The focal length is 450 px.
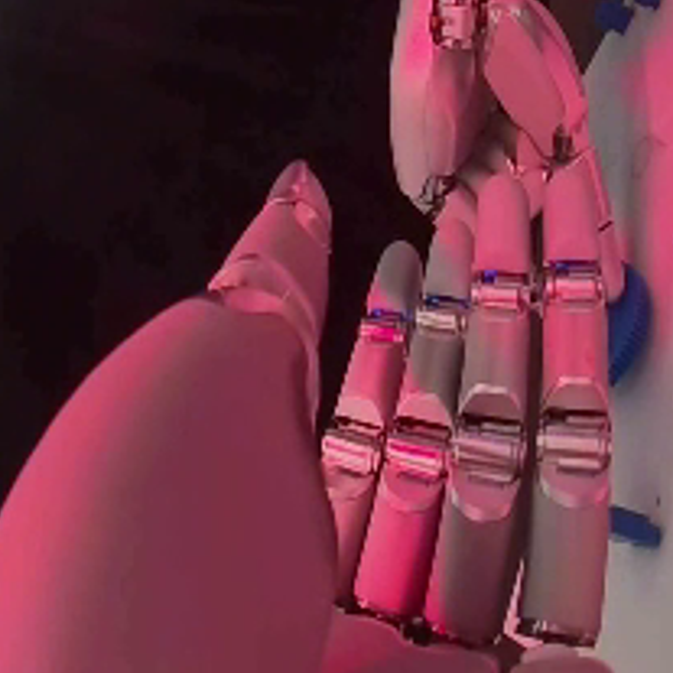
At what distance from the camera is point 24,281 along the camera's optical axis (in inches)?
24.62

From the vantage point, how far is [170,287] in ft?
2.052

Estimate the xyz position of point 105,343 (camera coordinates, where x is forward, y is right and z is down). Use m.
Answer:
(0.607, -0.346, 0.007)

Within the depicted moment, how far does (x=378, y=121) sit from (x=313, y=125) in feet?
0.345

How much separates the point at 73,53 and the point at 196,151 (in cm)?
39.1

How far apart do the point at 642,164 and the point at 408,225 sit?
1.365 feet

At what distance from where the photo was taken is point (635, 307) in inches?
8.26

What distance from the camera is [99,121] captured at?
2.277 feet

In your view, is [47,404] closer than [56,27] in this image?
Yes

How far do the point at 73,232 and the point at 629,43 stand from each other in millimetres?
762

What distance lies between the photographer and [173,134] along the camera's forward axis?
68.3 cm

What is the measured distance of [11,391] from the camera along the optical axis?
22.95 inches

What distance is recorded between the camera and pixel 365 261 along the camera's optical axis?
63.8 centimetres

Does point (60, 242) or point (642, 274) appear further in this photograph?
point (60, 242)

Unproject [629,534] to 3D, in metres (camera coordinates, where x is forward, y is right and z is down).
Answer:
(0.165, 0.130, 0.067)

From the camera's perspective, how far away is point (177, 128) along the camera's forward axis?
0.686 m

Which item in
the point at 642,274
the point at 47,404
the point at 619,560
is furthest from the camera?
the point at 47,404

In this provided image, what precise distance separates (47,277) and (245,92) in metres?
0.420

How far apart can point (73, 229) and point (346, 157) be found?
0.461 m

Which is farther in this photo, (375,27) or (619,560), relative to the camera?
(375,27)

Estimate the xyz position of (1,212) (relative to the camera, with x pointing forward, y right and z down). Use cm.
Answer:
(65.5, -61.3, -19.1)

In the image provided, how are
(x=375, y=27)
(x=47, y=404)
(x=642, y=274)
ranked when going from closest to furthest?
(x=642, y=274), (x=47, y=404), (x=375, y=27)

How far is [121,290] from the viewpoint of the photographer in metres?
0.623
